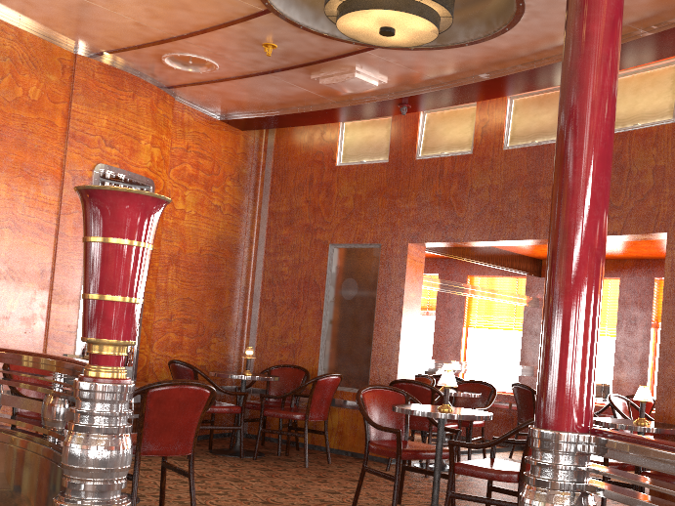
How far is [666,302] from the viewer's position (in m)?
5.93

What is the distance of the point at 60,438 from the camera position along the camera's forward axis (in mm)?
4781

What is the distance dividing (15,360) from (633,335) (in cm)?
644

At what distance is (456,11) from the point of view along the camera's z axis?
19.7 ft

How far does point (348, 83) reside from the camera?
697 cm

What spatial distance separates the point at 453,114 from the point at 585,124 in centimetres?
500

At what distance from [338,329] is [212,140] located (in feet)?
7.29

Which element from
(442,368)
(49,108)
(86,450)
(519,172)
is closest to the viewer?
(86,450)

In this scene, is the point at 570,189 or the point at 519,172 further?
the point at 519,172

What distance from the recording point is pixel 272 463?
7360mm

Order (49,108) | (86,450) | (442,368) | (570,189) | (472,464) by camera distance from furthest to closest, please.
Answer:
(442,368) → (49,108) → (472,464) → (86,450) → (570,189)

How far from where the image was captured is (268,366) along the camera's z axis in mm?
8972

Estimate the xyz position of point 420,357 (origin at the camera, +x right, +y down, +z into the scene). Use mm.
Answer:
(816, 1022, 8438)

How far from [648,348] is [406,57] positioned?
4.55 meters

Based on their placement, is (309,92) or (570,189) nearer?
(570,189)

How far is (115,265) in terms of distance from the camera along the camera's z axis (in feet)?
11.5

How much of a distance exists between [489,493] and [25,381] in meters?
2.96

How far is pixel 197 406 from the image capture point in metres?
4.83

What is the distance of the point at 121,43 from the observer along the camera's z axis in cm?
680

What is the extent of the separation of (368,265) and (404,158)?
1.08 m

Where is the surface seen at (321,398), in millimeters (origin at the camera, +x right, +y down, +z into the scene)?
(-134, 1249, 7414)

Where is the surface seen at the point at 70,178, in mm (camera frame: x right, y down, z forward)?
(-2078, -578, 6943)

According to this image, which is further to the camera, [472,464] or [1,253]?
[1,253]
